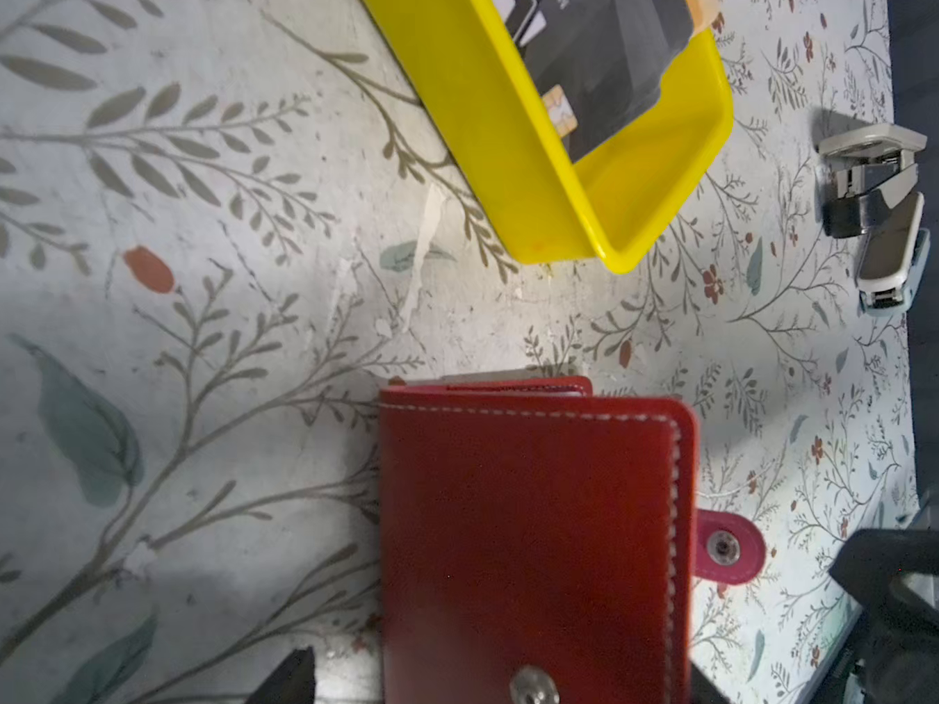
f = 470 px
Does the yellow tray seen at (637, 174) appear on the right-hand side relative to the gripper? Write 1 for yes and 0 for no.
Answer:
1
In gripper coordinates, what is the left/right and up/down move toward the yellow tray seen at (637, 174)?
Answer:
Right by 5.2 cm, then up by 8.3 cm
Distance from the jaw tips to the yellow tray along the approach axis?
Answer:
Around 10.9 cm
